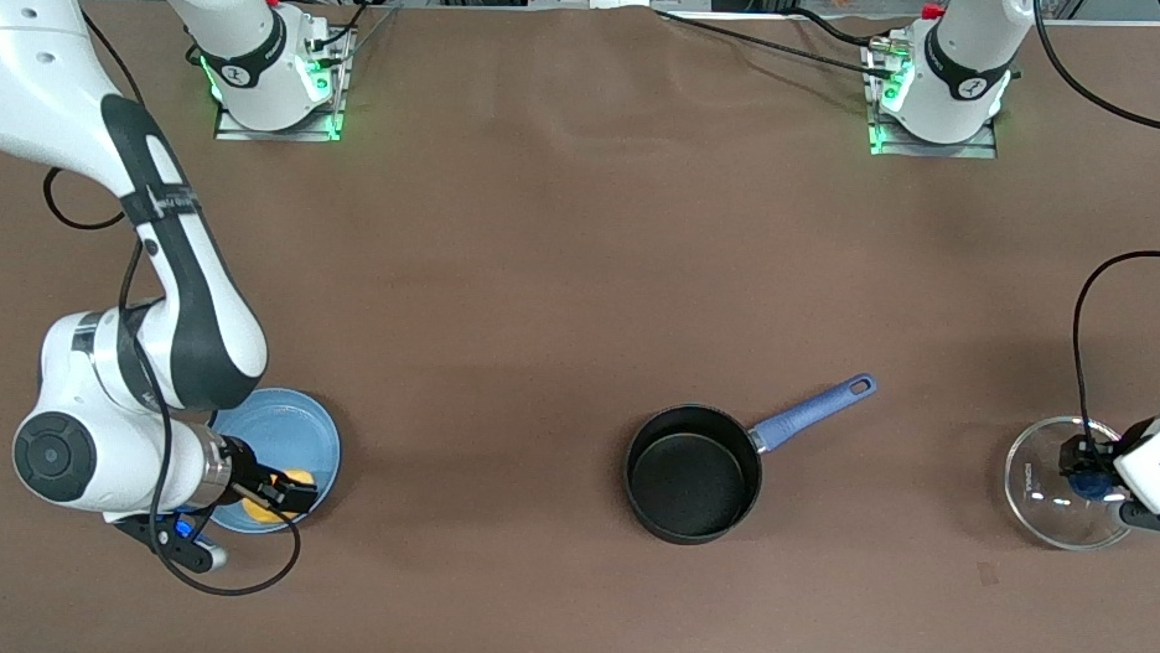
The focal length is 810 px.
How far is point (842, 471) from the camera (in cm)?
108.4
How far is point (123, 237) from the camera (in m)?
1.202
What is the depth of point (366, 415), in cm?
111.2
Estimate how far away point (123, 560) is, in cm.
104.6
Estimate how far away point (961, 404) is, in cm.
111.6
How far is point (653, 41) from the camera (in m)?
1.284
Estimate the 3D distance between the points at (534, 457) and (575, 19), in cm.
73.9
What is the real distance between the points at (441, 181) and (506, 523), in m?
0.539
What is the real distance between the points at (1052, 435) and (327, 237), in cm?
106.2
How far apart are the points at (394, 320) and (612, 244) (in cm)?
33.7
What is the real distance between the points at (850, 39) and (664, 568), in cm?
90.8
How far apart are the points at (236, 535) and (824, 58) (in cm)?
113.4
